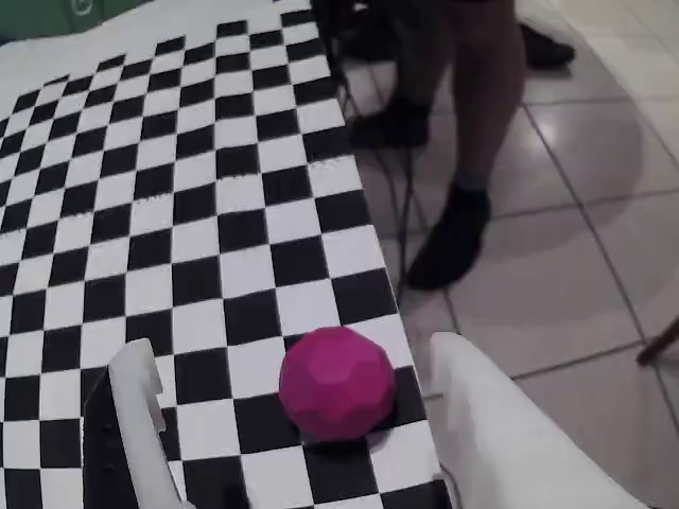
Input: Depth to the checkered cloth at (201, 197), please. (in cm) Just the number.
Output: 23.5
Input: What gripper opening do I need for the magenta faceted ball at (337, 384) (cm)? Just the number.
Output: 3.3
